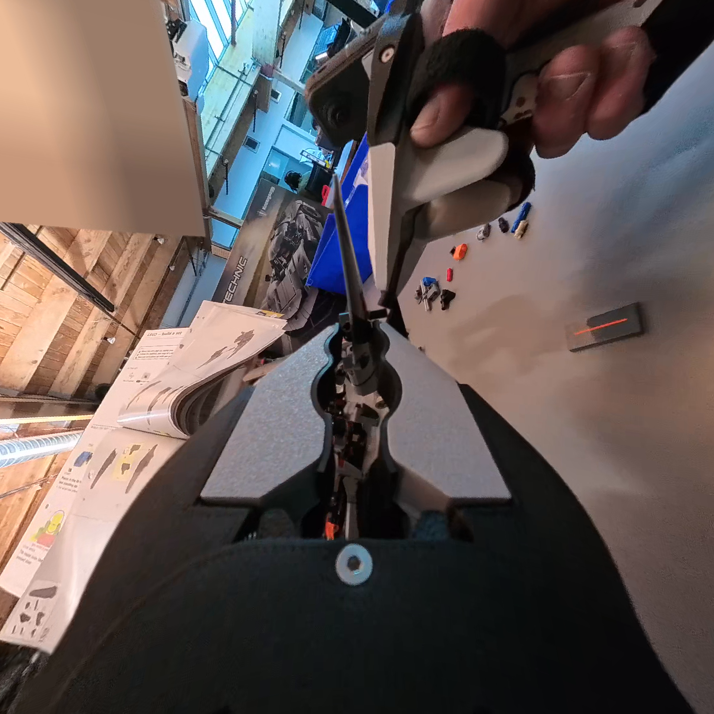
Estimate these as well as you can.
Camera distance of the spot at pixel (89, 305)? Answer in a sentence.
Answer:
From the look of it, the spot at pixel (89, 305) is 467.7 cm from the camera.
Checking: how far is the spot at pixel (327, 145) from my camera right now? Answer in a sentence.
Answer:
The range from the camera to the spot at pixel (327, 145) is 351.6 cm.
I need to know which is nearer the camera, the spot at pixel (244, 435) or the spot at pixel (479, 330). Answer in a sentence.
Answer:
The nearer to the camera, of the spot at pixel (244, 435) and the spot at pixel (479, 330), is the spot at pixel (244, 435).
Farther one, the spot at pixel (462, 296) or the spot at pixel (436, 410)? Answer in a sentence.
Answer:
Between the spot at pixel (462, 296) and the spot at pixel (436, 410), the one lying at greater depth is the spot at pixel (462, 296).
Is the spot at pixel (520, 441) at less than 4 cm from the camera?
Answer:
no
Estimate how far the spot at pixel (520, 441) lies from the spot at pixel (436, 410) in the physical scene. Answer in a sentence.
Answer:
A string stretched from the spot at pixel (436, 410) to the spot at pixel (520, 441) would measure 2.2 cm.
